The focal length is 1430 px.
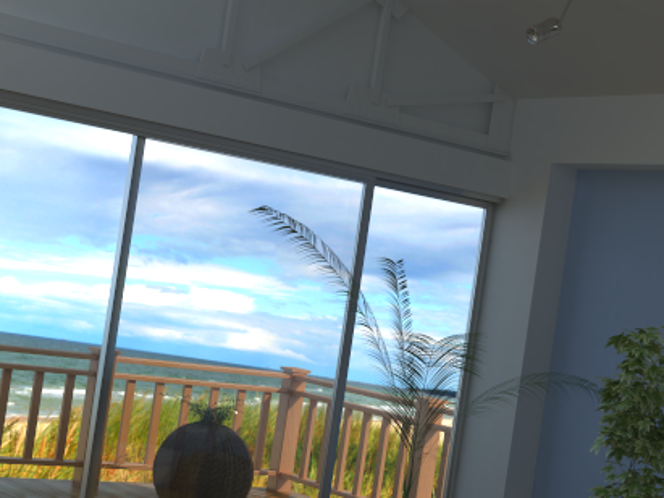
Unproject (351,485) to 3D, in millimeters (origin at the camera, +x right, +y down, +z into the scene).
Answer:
(103, 1236, 7460)

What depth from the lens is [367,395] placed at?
7486mm

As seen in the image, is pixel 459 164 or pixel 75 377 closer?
pixel 75 377

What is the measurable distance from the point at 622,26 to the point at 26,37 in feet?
8.71

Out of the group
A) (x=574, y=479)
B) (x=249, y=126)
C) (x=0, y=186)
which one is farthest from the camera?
(x=574, y=479)

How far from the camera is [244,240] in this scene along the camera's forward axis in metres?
6.95

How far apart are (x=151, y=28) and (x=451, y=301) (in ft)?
7.43

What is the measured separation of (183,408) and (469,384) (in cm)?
179

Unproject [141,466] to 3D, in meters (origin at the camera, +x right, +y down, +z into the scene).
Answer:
(-0.88, 1.01, 6.70)

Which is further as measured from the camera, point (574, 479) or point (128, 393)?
point (574, 479)

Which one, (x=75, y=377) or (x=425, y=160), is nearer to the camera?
(x=75, y=377)

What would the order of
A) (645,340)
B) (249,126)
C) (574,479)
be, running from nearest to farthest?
(645,340) < (249,126) < (574,479)

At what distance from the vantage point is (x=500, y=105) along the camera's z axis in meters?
7.79

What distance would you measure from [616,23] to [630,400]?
6.30ft

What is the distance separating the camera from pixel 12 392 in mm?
6324

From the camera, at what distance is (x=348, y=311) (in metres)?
7.31

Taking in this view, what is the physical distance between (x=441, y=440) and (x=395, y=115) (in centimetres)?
180

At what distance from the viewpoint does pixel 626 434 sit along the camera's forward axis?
5731 mm

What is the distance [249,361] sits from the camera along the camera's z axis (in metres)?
7.00

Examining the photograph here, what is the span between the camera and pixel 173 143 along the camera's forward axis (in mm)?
6701

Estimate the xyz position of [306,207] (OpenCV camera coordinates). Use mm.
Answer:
(-125, -203, 7141)

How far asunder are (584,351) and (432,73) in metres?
1.67

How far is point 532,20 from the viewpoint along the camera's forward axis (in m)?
6.91
